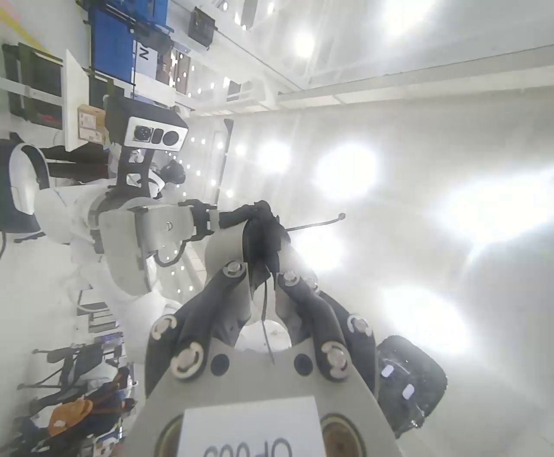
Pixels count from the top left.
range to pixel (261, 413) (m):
0.05
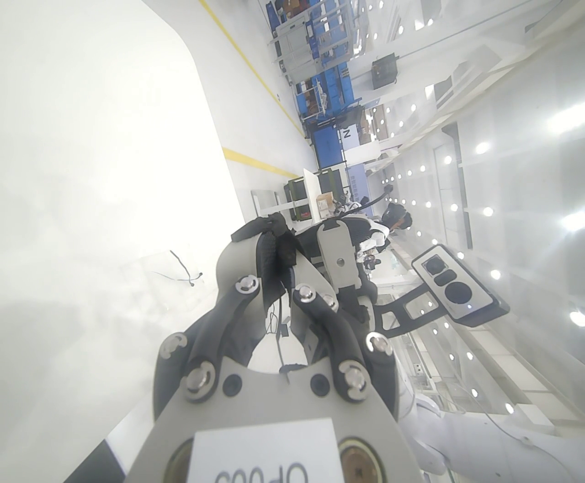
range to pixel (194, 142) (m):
0.43
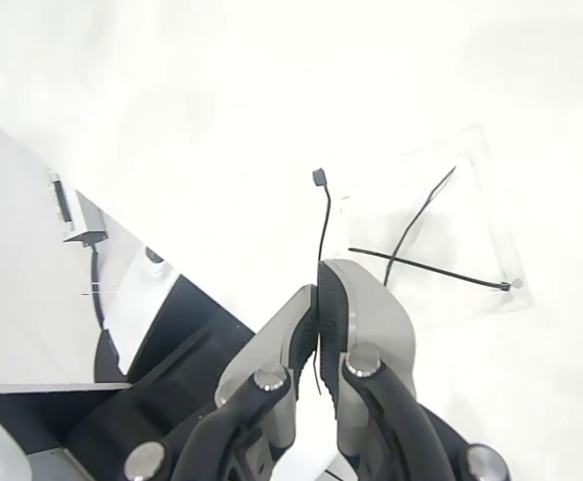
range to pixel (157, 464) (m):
0.07
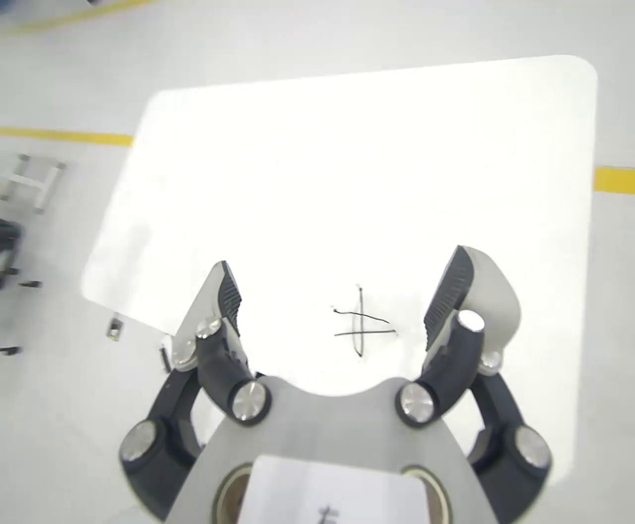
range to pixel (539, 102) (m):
0.33
